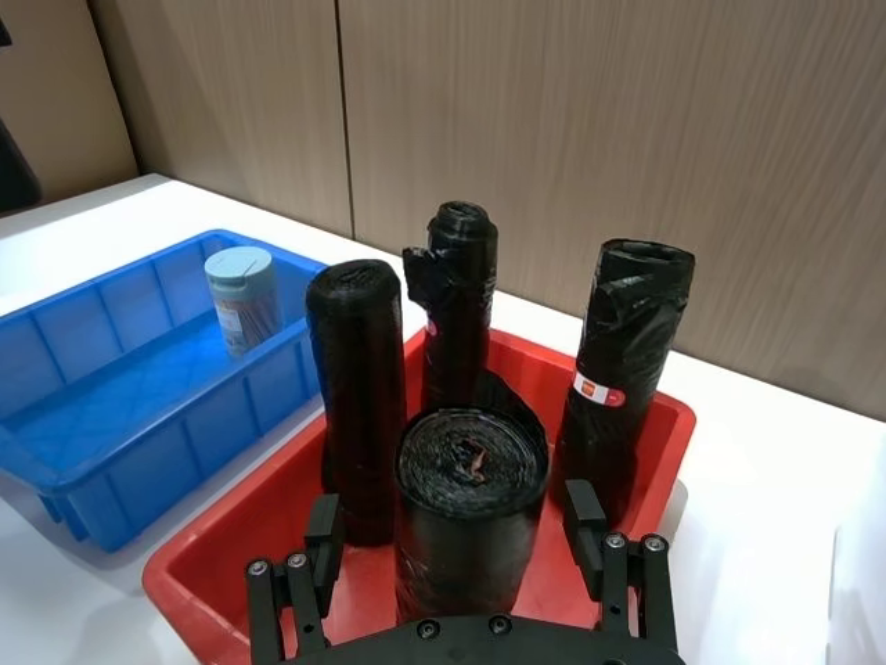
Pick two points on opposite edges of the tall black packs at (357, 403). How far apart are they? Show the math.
Physical size ≈ 3.9 cm
Endpoints: (324, 405), (406, 401)
Size in the image = √((406 - 324)² + (405 - 401)²) = 82 px
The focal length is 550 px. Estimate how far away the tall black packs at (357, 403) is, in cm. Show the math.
Depth = focal length × physical size / size in the image = 550 × 3.9 / 82 = 26.2 cm
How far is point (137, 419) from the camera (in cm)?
38.9
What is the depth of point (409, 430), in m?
0.17
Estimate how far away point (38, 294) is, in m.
0.52
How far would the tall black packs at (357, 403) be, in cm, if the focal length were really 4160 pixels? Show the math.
Depth = focal length × physical size / size in the image = 4160 × 3.9 / 82 = 197.9 cm
